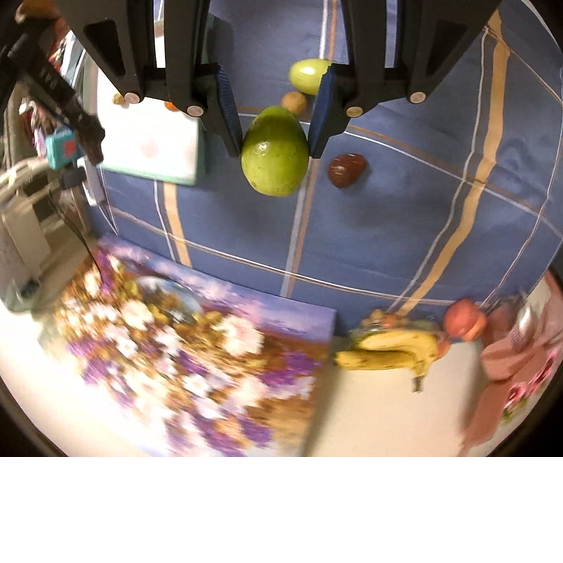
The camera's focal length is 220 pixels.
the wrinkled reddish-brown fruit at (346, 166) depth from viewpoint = 212 millimetres
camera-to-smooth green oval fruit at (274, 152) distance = 102 millimetres
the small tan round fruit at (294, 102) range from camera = 197 millimetres
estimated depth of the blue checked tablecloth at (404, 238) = 251 millimetres
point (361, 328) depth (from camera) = 322 millimetres
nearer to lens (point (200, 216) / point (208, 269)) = point (200, 216)
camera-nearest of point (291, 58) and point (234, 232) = point (291, 58)
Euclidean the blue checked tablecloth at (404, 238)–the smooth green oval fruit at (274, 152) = 235 millimetres
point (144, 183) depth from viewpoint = 319 millimetres
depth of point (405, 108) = 182 millimetres
